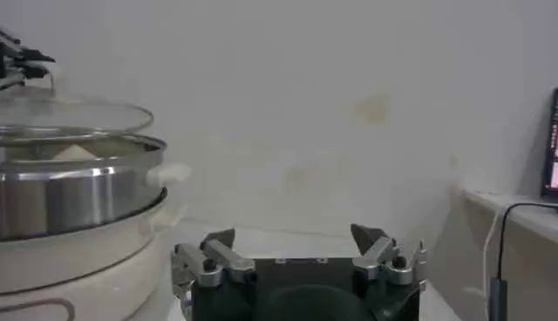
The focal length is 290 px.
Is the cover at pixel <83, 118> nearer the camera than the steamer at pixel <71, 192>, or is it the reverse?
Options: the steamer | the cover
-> the steamer
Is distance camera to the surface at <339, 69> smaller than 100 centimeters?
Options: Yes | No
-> Yes
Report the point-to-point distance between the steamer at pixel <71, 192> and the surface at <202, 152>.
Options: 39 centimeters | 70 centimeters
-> 39 centimeters
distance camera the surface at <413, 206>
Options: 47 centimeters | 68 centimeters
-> 68 centimeters
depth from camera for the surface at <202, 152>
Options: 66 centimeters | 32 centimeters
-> 66 centimeters
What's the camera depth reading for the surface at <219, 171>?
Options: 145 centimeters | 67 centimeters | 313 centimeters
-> 67 centimeters
